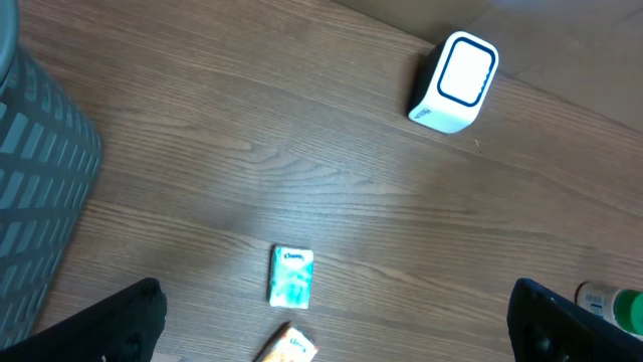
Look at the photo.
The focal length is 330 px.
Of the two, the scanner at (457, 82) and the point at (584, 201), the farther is the point at (584, 201).
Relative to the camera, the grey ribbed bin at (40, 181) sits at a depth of 249 millimetres.
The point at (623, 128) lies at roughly 641 millimetres from the camera.
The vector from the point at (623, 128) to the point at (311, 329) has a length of 713 millimetres.
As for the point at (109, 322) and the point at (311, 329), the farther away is the point at (311, 329).
